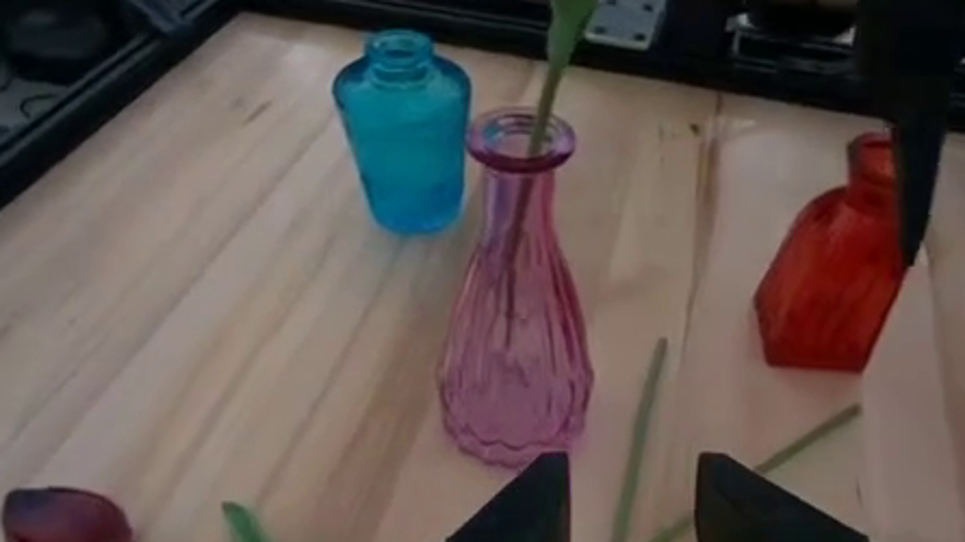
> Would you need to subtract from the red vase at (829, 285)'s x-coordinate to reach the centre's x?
Yes
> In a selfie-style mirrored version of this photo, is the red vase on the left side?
Yes
